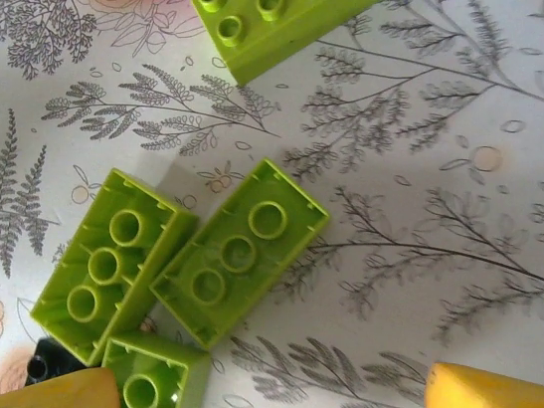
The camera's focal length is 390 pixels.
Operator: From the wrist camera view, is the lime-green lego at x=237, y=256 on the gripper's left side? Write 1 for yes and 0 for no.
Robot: 1
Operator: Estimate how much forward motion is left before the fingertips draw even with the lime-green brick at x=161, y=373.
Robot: About 3cm, forward only.
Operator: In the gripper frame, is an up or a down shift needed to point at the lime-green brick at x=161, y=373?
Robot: You'd move down.
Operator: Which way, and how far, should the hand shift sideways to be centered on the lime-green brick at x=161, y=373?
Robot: My estimate is 4cm to the left.
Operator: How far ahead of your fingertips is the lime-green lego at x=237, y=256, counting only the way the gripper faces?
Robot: That'd be 5cm.
